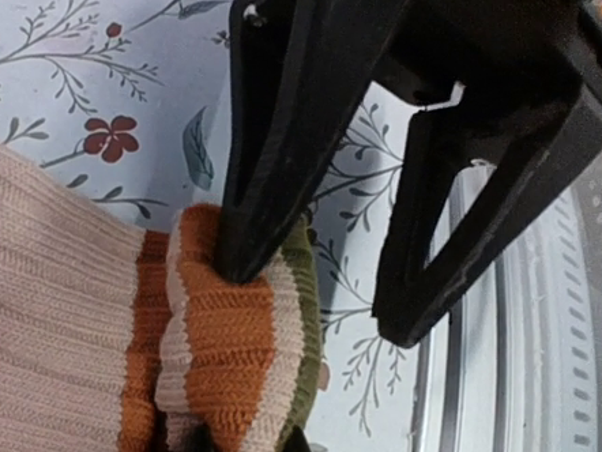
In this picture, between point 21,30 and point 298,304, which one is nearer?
point 298,304

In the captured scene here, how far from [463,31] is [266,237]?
6.8 centimetres

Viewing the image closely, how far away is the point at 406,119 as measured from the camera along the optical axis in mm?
209

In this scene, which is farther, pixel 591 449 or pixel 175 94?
pixel 591 449

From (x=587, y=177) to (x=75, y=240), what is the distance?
0.34 metres

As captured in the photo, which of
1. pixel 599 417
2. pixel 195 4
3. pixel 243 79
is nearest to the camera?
pixel 243 79

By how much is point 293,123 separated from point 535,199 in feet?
0.20

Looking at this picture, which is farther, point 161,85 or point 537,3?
point 161,85

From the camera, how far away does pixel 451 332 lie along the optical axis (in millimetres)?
167

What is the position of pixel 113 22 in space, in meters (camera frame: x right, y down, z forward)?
(-0.067, -0.074, 0.148)

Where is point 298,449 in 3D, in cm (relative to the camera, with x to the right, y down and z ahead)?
(0.0, 4.2, 8.1)

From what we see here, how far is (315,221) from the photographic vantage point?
155mm

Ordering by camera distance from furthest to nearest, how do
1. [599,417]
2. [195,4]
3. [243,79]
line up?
[599,417] > [195,4] > [243,79]

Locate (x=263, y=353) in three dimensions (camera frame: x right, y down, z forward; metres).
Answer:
(-0.007, 0.024, 0.086)

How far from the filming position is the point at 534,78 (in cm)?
10.3

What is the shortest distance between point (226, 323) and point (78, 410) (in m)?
0.04

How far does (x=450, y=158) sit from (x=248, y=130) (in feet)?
0.20

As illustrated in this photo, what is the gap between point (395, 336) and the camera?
0.357ft

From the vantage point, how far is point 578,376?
0.20 m

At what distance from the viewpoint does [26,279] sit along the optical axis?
8.7 cm

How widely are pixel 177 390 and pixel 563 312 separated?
7.94 inches

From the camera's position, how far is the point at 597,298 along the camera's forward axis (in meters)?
0.24

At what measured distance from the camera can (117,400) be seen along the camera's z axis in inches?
3.46
